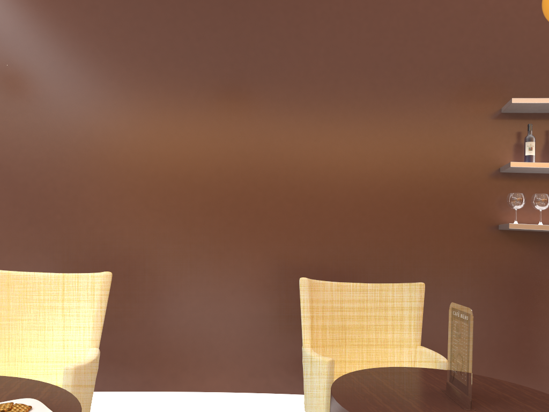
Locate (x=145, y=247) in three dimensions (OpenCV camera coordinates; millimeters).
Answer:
(-918, 292, 3384)

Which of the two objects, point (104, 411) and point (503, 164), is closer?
point (104, 411)

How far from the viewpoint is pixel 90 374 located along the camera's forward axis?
6.44 ft

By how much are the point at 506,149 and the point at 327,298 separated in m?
1.87

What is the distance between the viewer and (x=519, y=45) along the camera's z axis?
3542mm

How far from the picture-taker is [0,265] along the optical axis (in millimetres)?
3179

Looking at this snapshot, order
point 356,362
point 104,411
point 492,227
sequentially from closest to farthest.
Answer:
point 356,362 < point 104,411 < point 492,227

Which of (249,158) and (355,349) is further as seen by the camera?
(249,158)

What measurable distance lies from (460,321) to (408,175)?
1989 millimetres

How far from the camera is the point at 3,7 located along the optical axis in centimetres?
327

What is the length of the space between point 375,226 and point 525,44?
176 centimetres

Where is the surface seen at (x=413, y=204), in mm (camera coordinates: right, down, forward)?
(1038, -14, 3548)

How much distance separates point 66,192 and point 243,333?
1596 millimetres

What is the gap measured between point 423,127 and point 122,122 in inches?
87.4

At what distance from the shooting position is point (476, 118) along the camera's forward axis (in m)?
3.55

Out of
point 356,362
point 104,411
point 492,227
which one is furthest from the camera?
point 492,227

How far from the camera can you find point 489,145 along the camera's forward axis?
11.6ft

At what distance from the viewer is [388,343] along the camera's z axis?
2.70 metres

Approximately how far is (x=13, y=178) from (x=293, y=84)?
209 centimetres

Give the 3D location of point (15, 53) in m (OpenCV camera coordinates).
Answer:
(-1.78, -1.05, 3.27)

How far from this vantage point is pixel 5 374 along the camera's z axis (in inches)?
87.7

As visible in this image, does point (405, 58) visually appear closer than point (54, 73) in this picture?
No

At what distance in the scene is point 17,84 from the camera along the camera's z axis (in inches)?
129
